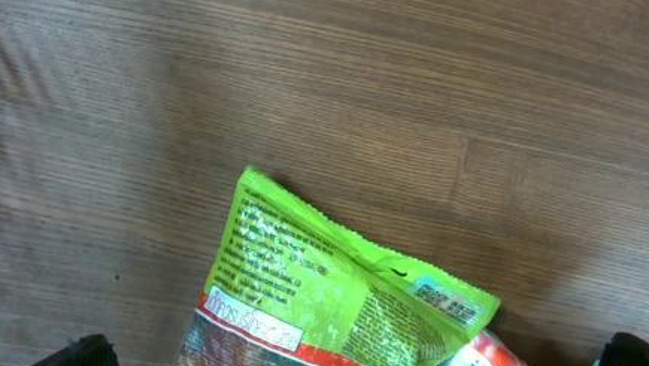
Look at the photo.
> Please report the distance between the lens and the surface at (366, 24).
~27.0cm
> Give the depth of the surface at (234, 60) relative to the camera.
~26.4cm
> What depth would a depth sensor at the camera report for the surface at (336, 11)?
~26.9cm
